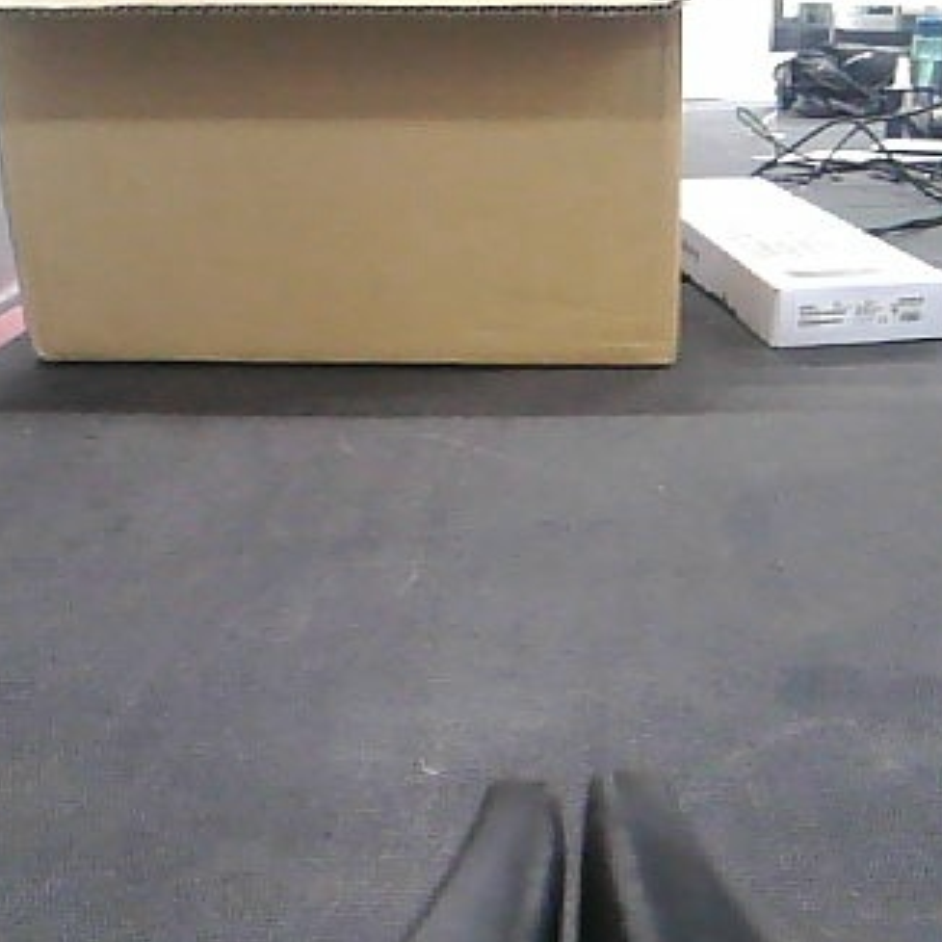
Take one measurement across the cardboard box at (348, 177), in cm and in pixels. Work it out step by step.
Actual size ≈ 44.4 cm
Endpoints: (4, 177), (677, 177)
Size in pixels = 677 − 4 = 673 px
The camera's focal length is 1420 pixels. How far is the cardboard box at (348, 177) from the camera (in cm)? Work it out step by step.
Distance from the camera = focal length × actual size ÷ size in pixels = 1420 × 44.4 ÷ 673 = 93.7 cm
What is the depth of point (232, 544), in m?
0.69
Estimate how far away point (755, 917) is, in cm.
41.2
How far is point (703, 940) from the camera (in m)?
0.09
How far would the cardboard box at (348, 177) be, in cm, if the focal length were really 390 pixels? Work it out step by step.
Distance from the camera = focal length × actual size ÷ size in pixels = 390 × 44.4 ÷ 673 = 25.7 cm
